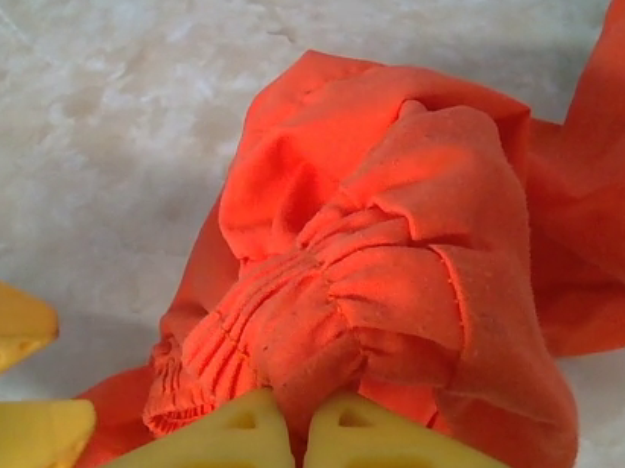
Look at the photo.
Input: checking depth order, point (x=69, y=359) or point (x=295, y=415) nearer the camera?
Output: point (x=295, y=415)
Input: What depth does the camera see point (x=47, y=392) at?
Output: 38.0 cm
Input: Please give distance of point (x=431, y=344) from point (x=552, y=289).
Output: 22.9 cm
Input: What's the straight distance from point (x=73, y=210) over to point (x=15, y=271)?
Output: 6.0 cm
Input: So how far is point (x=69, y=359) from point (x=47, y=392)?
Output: 2.4 cm
